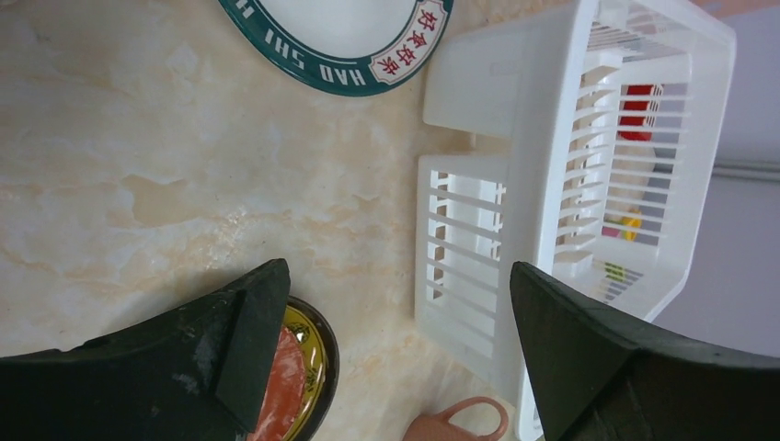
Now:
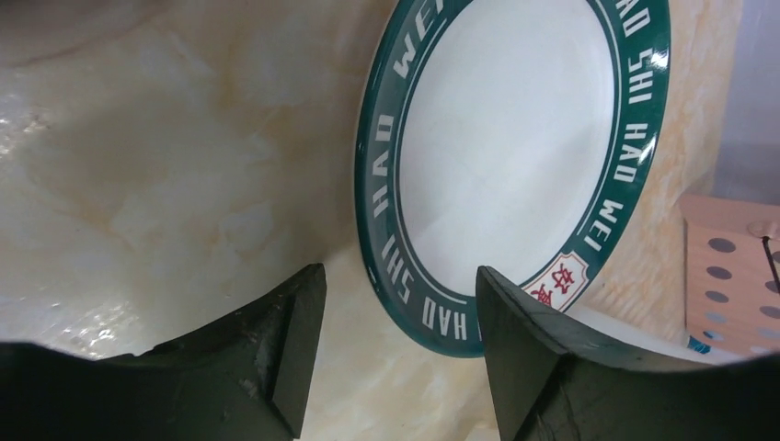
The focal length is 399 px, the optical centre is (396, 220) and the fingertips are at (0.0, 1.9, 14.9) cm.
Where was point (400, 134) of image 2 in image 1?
out of view
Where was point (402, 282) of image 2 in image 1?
[293, 57]
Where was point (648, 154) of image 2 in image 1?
out of view
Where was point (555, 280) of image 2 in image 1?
[422, 24]
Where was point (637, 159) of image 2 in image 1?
out of view
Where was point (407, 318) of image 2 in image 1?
[310, 77]
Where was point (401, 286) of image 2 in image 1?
[294, 59]
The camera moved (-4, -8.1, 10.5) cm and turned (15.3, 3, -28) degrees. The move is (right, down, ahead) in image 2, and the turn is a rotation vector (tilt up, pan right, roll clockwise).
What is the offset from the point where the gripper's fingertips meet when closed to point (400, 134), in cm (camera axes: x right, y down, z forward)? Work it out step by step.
In image 1: out of view, so can't triangulate
Depth: about 14.3 cm
Right of the camera = (x - centre x) * depth / focal length = (400 - 396) * 14.3 / 399 = 0.1 cm
Down from the camera = (y - centre y) * depth / focal length = (134 - 220) * 14.3 / 399 = -3.1 cm
Offset = (right, down, depth) - fingertips = (0.1, -3.1, 14.3) - (0.0, 1.9, 14.9) = (0.1, -5.0, -0.6) cm
Would closing now pinch that exact spot? no
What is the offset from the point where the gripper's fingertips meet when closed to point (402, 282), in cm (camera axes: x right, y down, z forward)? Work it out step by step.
In image 1: (293, 57)
Lens distortion: small
Without the rotation = (293, 57) rotated by (-15.3, -3, 28) degrees = (339, 136)
Disparity in y = 136 - 282 = -146 px
Pixels from centre = 136 - 220 = -84 px
Depth = (focal length * move down - pixels from centre * move ahead) / disparity = (399 * (-8.1) - (-84) * 10.5) / (-146) = (-3231.9 - (-882)) / (-146) = -2349.9 / (-146) = 16.1 cm
Right of the camera = (x - centre x) * depth / focal length = (402 - 396) * 16.1 / 399 = 0.2 cm
Down from the camera = (y - centre y) * depth / focal length = (282 - 220) * 16.1 / 399 = 2.5 cm
Offset = (right, down, depth) - fingertips = (0.2, 2.5, 16.1) - (0.0, 1.9, 14.9) = (0.2, 0.6, 1.2) cm
Would closing now pinch that exact spot? maybe
